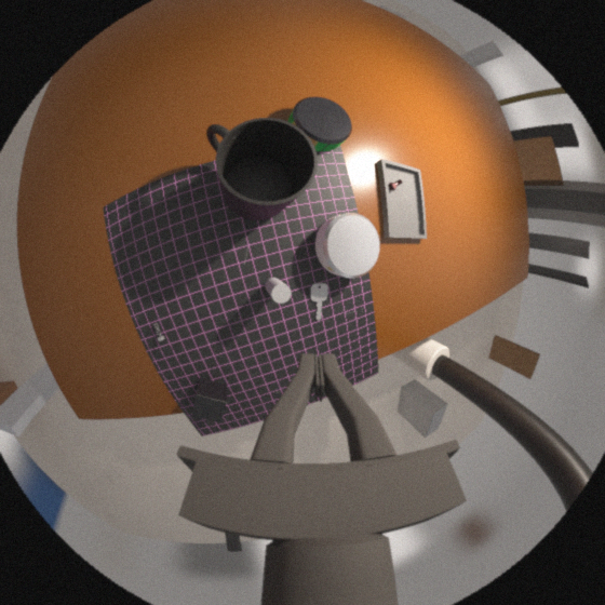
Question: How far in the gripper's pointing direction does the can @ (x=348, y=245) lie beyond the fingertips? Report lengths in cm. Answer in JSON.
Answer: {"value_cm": 14.1}

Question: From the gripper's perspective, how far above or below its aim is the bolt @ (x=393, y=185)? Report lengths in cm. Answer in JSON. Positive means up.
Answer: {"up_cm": 15.9}

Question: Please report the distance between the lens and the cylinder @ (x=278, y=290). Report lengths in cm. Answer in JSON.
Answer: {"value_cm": 21.6}

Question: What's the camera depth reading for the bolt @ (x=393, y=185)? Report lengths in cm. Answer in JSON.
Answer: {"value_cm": 26.8}

